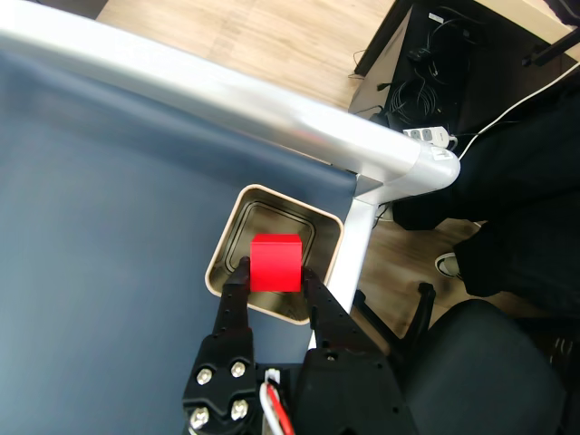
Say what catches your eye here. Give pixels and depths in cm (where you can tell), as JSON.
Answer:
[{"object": "container", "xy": [235, 227]}, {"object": "red cube", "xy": [275, 263], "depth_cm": 14.6}]

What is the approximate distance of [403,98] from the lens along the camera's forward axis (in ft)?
1.750

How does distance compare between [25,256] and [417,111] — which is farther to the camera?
[417,111]

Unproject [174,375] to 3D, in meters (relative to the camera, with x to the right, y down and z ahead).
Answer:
(-0.104, 0.152, 0.213)

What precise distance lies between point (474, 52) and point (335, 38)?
0.578 metres

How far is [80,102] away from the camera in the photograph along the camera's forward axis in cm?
24.2

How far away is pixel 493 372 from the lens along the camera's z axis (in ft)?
1.707

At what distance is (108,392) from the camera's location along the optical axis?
20.3 cm

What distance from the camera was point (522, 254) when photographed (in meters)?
0.472

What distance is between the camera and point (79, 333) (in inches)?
8.35

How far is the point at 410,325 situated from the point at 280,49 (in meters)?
1.203

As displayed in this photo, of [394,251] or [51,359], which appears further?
[394,251]

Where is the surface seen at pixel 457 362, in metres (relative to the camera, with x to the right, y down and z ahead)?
(0.406, 0.338, 0.516)

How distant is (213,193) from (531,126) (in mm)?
568

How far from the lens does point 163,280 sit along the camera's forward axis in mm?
232

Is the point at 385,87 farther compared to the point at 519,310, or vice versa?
the point at 519,310

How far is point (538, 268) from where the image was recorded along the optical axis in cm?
44.9

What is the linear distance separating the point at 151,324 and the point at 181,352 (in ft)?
0.132
